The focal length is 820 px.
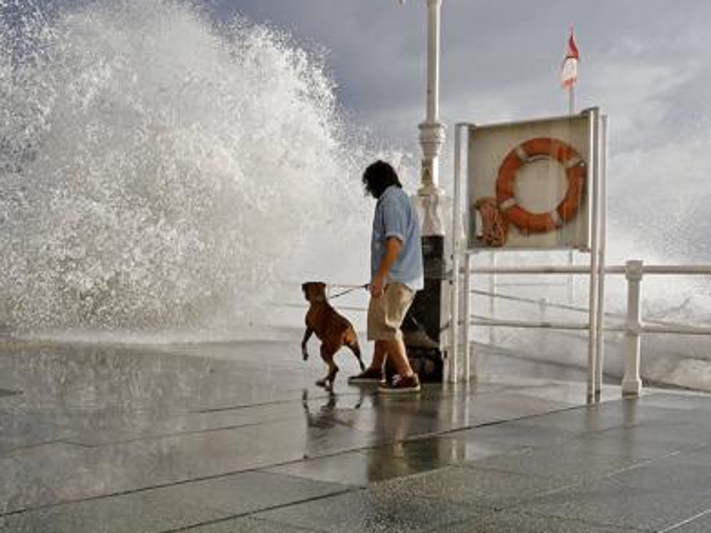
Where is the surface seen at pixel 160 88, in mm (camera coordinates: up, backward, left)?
(3624, -16599, 3960)

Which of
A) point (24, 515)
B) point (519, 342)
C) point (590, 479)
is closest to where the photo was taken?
point (24, 515)

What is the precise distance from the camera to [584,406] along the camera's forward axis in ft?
23.3

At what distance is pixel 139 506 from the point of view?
11.8ft

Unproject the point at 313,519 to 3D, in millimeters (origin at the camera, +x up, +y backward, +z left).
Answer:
(-1074, -3444, 178)

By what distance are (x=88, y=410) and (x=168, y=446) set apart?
1552mm

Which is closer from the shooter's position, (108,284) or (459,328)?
(459,328)

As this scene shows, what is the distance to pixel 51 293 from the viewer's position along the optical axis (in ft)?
48.8

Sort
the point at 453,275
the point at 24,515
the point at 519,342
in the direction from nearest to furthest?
1. the point at 24,515
2. the point at 453,275
3. the point at 519,342

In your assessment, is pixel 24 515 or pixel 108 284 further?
pixel 108 284

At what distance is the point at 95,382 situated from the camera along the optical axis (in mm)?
7687

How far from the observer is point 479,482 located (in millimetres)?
4165

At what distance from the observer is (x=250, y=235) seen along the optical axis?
15892 mm

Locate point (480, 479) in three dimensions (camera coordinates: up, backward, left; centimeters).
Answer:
(-111, -425, -65)

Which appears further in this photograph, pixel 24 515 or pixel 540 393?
pixel 540 393

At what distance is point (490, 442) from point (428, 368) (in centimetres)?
330

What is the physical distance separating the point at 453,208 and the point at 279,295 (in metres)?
9.86

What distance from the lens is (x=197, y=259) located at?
49.3ft

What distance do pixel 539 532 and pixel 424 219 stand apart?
5.60 metres

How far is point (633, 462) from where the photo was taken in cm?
472

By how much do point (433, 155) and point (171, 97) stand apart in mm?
9075

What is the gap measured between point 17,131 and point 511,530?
1646cm

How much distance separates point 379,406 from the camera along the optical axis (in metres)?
6.82
